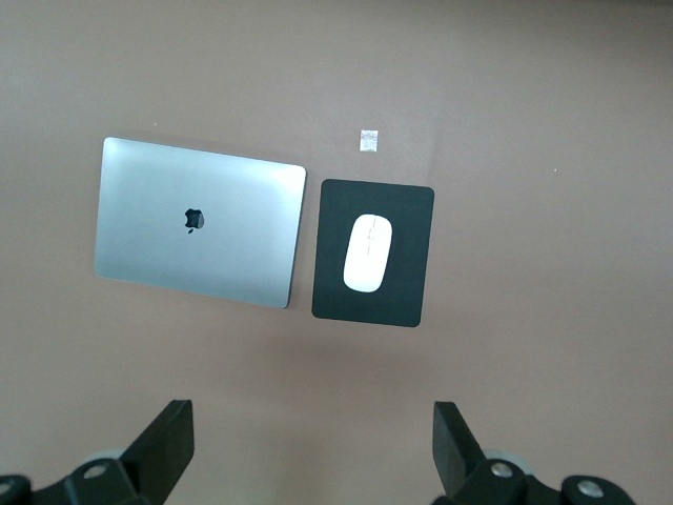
Would swinging the camera right bring the laptop closer to the middle of the image? -> no
Would the NumPy slice img[:, :img.shape[1] // 2] include the laptop? -> yes
